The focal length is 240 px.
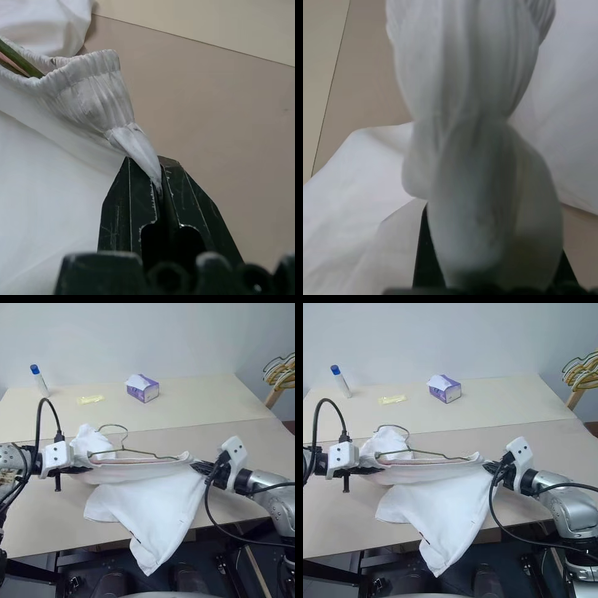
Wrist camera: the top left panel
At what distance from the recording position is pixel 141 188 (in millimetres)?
67

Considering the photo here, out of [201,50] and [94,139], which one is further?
[201,50]

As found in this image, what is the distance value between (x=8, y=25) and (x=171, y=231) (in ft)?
0.893

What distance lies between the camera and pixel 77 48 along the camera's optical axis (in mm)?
279

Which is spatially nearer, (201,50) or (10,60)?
(10,60)

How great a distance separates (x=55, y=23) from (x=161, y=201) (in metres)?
0.263

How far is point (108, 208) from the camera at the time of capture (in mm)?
63

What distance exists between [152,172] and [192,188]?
0.040 ft

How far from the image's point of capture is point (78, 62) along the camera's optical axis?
0.076 metres

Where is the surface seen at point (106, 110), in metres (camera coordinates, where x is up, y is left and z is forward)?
(0.012, 0.014, 0.080)

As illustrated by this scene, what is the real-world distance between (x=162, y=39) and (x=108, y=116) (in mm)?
285

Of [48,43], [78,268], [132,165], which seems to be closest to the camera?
[78,268]

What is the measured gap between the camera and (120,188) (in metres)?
0.067

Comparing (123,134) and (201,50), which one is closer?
(123,134)

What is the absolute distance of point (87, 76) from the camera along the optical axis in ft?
0.256

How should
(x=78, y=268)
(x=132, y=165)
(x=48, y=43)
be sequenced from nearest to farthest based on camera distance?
(x=78, y=268) → (x=132, y=165) → (x=48, y=43)

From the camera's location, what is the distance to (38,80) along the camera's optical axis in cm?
8.0

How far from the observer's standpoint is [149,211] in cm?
6.2

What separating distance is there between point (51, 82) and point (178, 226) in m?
0.060

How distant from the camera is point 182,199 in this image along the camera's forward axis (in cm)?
6.5

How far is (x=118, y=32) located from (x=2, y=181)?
262mm

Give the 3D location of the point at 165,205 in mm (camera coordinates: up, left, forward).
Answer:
(-16, -5, 66)

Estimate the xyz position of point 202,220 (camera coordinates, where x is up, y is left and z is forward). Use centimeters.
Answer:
(-1.8, -1.4, 6.1)
